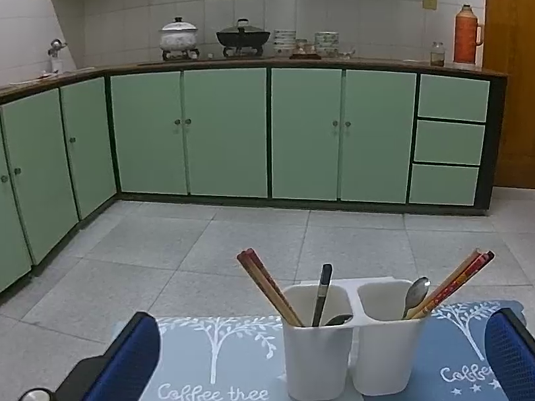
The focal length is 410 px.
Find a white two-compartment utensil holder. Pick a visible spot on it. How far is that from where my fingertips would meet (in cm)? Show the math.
Where the fingertips would meet: at (321, 302), depth ≈ 13.1 cm
White two-compartment utensil holder: at (316, 353), depth ≈ 38.1 cm
Forward = object depth - fingertip depth = 38.1 - 13.1 = 25.0 cm
Right of the fingertips ≈ -0.6 cm
Down from the fingertips ≈ 12.1 cm
Distance = √(forward² + right² + down²) = √(25.0² + (-0.6)² + 12.1²) = 27.8 cm
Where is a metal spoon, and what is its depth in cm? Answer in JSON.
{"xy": [411, 300], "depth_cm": 42.1}
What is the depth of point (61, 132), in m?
1.594
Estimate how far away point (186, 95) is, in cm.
197.9
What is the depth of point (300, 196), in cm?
215.2
